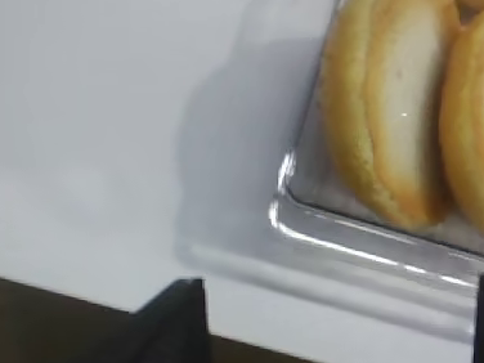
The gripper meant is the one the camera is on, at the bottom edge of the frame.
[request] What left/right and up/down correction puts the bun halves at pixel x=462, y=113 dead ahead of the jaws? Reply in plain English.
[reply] Jog 4.2 cm right and 2.0 cm up.
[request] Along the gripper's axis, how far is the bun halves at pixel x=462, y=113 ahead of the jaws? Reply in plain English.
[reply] The bun halves at pixel x=462, y=113: 10.3 cm.
